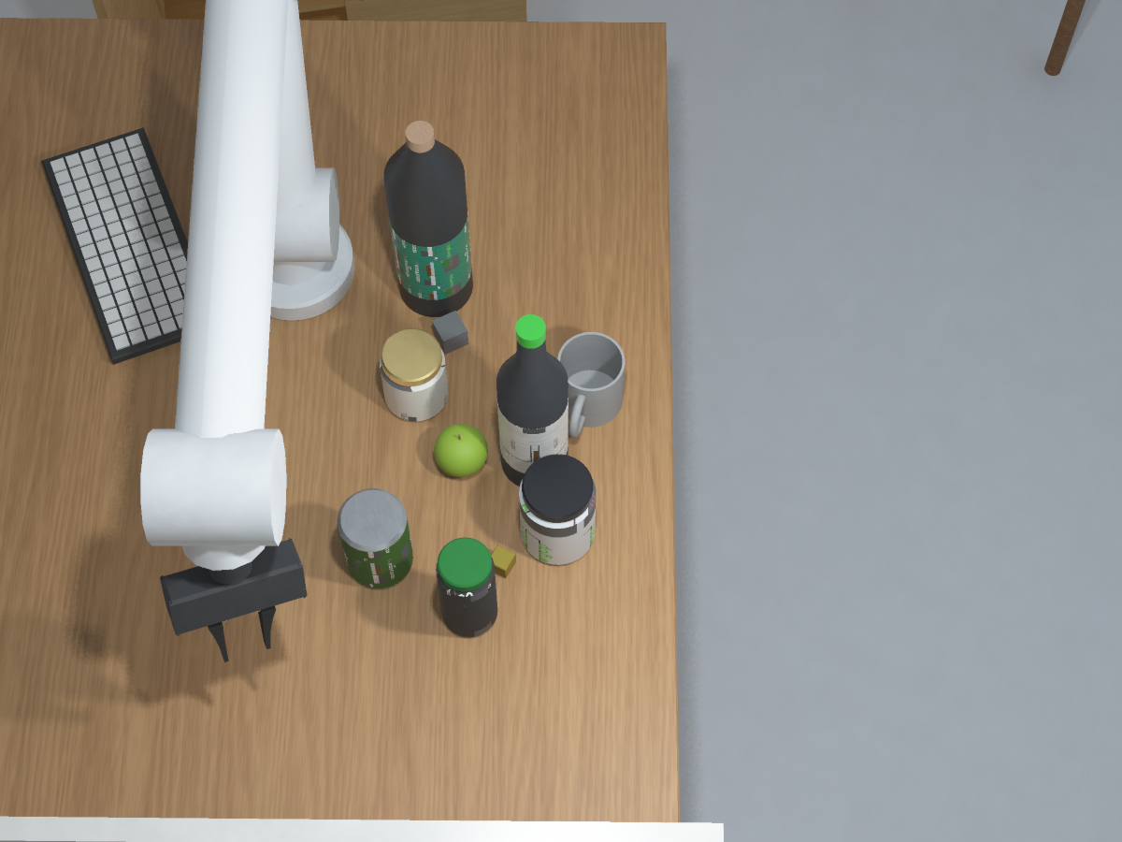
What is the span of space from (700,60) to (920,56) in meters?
0.38

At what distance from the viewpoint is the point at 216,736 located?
217.0 centimetres

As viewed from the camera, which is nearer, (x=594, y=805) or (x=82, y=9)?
(x=594, y=805)

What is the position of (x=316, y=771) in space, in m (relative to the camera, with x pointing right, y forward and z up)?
(-0.258, 2.152, -0.369)

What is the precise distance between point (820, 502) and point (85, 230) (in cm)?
125.5

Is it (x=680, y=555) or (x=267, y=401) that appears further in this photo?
(x=680, y=555)

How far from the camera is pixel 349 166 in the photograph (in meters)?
2.50

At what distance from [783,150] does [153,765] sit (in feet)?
5.70

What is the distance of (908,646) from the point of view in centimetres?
304.8

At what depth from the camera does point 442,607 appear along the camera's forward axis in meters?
2.18

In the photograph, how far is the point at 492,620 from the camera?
2209 millimetres

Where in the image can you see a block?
(450, 332)

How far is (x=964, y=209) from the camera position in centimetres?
340.3

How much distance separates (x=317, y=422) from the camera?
7.682ft

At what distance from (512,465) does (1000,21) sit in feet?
5.66

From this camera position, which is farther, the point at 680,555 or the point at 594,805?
the point at 680,555

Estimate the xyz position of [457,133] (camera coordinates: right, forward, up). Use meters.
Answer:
(-0.128, 2.525, 0.355)

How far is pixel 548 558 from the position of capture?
224.2 cm
